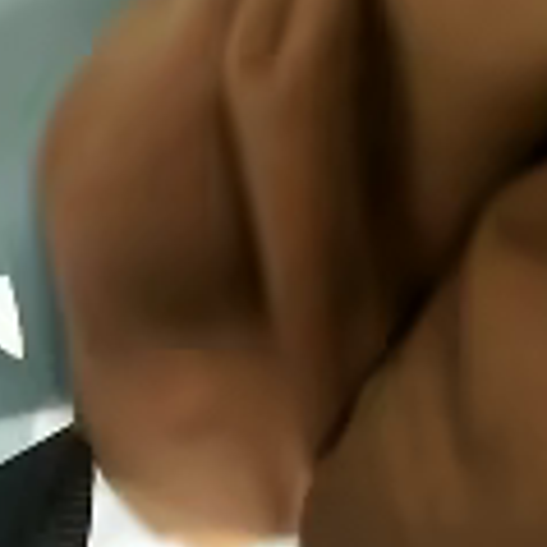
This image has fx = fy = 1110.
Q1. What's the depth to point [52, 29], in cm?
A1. Close to 13.6 cm.

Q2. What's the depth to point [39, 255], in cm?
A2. Close to 15.1 cm.

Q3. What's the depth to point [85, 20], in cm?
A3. Close to 13.7 cm.

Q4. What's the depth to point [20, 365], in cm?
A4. Close to 16.1 cm.

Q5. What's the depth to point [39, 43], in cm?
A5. Close to 13.6 cm.

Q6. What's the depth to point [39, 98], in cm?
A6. Close to 13.9 cm.

